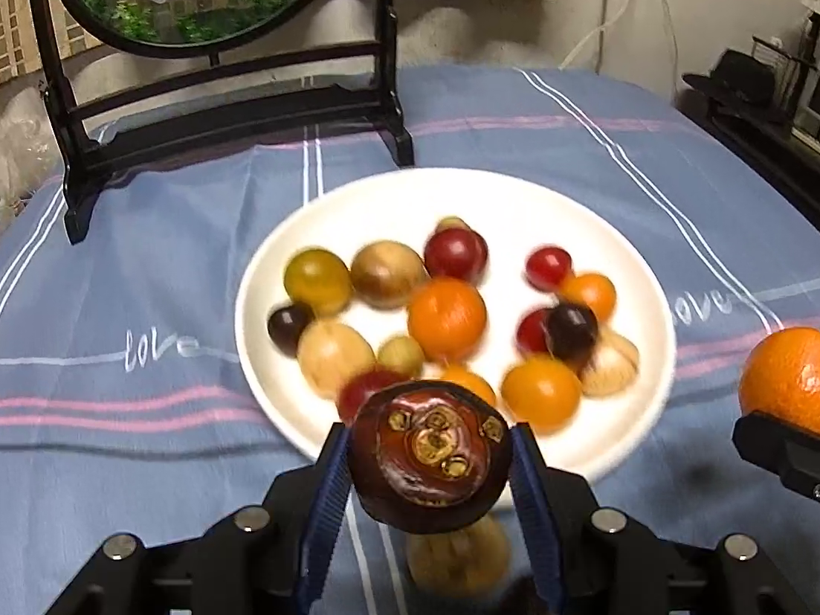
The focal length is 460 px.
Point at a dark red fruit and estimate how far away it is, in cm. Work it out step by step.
Location: (455, 252)
Edges: (425, 248), (488, 259)
Size in pixels = sqrt((488 - 425)^2 + (259 - 248)^2) = 64 px
Actual size ≈ 3.9 cm
Depth = focal length * actual size / size in pixels = 460 * 3.9 / 64 = 28.0 cm
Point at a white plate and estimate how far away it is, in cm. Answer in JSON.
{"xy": [401, 205], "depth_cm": 33.5}
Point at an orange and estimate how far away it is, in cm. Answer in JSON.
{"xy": [793, 379], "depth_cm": 10.7}
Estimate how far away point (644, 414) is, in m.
0.20
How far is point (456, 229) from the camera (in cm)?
27.6
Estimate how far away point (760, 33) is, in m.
0.97
